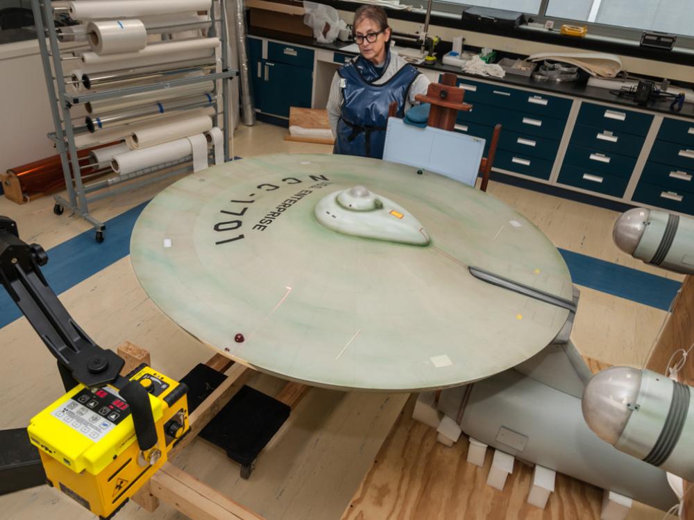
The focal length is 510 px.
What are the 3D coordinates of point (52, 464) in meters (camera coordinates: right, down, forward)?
(-0.57, 0.40, 1.00)

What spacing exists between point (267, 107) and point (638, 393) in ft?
16.6

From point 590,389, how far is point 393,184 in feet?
4.86

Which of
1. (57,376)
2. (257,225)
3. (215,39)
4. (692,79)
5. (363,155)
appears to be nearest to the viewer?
(257,225)

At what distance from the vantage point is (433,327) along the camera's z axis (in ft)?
4.62

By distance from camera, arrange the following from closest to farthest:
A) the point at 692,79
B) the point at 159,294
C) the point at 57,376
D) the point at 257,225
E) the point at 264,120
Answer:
the point at 159,294 < the point at 257,225 < the point at 57,376 < the point at 692,79 < the point at 264,120

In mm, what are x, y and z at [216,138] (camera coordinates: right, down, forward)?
(-952, -891, 3764)

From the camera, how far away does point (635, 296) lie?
3199 mm

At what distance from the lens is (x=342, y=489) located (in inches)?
71.7

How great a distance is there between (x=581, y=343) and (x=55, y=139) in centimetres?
327

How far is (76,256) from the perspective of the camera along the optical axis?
9.77 feet

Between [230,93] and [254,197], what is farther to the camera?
[230,93]

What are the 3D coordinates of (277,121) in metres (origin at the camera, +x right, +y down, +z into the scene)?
(-0.73, -1.46, 5.43)

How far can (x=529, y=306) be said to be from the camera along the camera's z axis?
1536 mm

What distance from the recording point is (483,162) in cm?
263

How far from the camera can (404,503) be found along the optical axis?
143 cm

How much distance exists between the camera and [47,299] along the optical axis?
1139 millimetres

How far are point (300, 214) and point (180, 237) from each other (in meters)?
0.42

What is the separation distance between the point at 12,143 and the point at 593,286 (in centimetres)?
400

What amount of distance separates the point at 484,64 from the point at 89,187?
3.25 metres

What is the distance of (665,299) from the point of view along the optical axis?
3.21m

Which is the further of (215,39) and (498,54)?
(498,54)

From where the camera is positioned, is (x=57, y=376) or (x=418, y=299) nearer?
(x=418, y=299)
